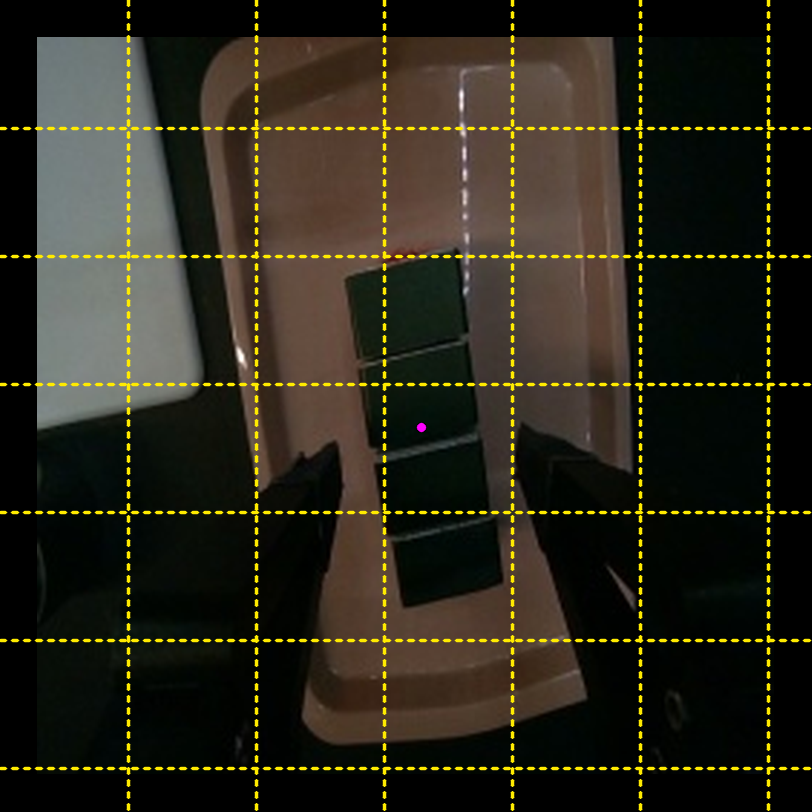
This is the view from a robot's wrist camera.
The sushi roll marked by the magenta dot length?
The maximum extent of the sushi roll marked by the magenta dot is roughly 3.5 cm.
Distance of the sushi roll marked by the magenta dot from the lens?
In this image, the depth of the sushi roll marked by the magenta dot is roughly 14.7 cm.
